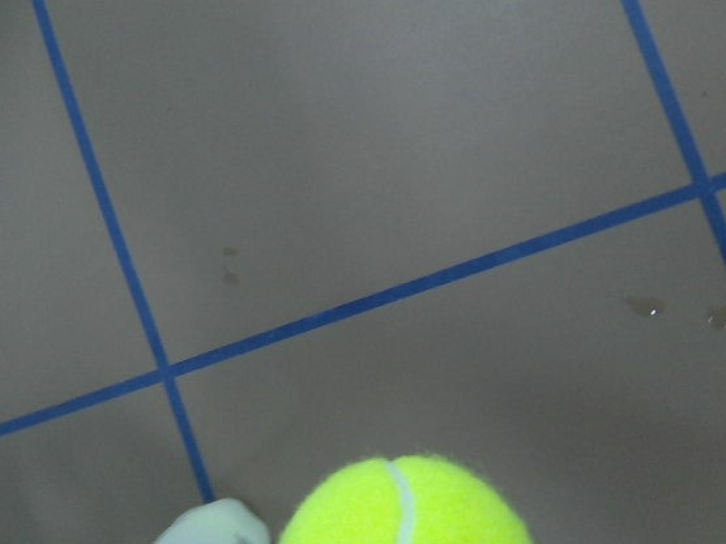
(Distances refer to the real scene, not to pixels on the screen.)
> How far is the spot at column 286, row 171 to the spot at column 499, row 264?
16.3 cm
> How far is the spot at column 37, row 424 to the spot at column 209, row 226?
21.0 cm
> How far is the spot at column 409, row 174 to the spot at column 391, row 466?
28.9 cm
